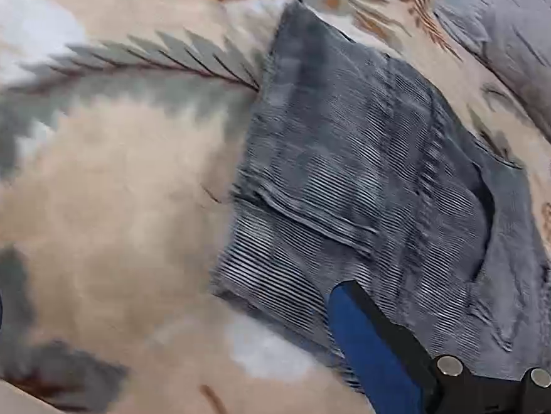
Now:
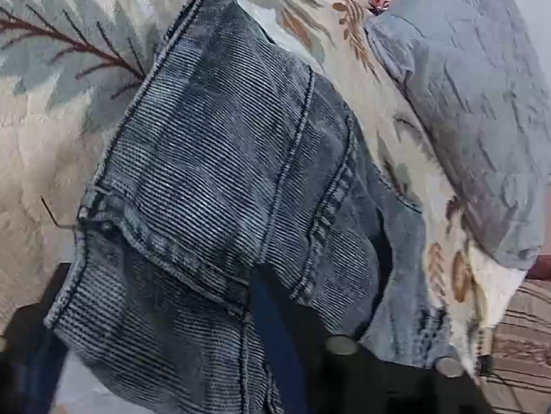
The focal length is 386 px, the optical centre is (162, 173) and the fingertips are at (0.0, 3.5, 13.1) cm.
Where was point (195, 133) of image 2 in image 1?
[308, 122]
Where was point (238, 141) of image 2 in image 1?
[342, 122]
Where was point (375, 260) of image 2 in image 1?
[479, 205]
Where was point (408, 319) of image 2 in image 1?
[530, 273]
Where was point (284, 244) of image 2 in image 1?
[397, 197]
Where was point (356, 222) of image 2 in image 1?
[454, 175]
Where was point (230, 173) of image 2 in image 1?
[341, 147]
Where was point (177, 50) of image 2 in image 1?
[279, 64]
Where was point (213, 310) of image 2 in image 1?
[346, 252]
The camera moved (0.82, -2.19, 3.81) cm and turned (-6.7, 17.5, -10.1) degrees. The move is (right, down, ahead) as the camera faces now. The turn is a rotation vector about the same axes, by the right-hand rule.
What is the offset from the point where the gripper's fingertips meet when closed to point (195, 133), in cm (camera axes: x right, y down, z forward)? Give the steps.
Match in image 1: (308, 122)
Lens distortion: small
Corrected for the turn = (308, 122) rotated by (6.7, -17.5, 10.1) degrees = (196, 95)
Shift in y = 95 - 133 = -38 px
Pixels from centre = 95 - 173 = -78 px
Depth = (focal length * move down - pixels from centre * move ahead) / shift = (386 * (-2.19) - (-78) * 3.81) / (-38) = (-845.34 - (-297.18)) / (-38) = -548.16 / (-38) = 14.4 cm
Right of the camera = (x - centre x) * depth / focal length = (195 - 162) * 14.4 / 386 = 1.2 cm
Down from the camera = (y - centre y) * depth / focal length = (133 - 173) * 14.4 / 386 = -1.5 cm
Offset = (right, down, depth) - fingertips = (1.2, -1.5, 14.4) - (0.0, 3.5, 13.1) = (1.2, -5.0, 1.3) cm
Is that point where the fingertips would close? no
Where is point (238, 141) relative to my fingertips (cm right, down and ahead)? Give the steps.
Match in image 1: (342, 122)
Lens distortion: noticeable, but triangulation still works here
Corrected for the turn = (342, 122) rotated by (6.7, -17.5, 10.1) degrees = (224, 102)
Shift in y = 102 - 141 = -39 px
Pixels from centre = 102 - 173 = -71 px
Depth = (focal length * move down - pixels from centre * move ahead) / shift = (386 * (-2.19) - (-71) * 3.81) / (-39) = (-845.34 - (-270.51)) / (-39) = -574.83 / (-39) = 14.7 cm
Right of the camera = (x - centre x) * depth / focal length = (238 - 162) * 14.7 / 386 = 2.9 cm
Down from the camera = (y - centre y) * depth / focal length = (141 - 173) * 14.7 / 386 = -1.2 cm
Offset = (right, down, depth) - fingertips = (2.9, -1.2, 14.7) - (0.0, 3.5, 13.1) = (2.9, -4.7, 1.6) cm
Is that point where the fingertips would close? no
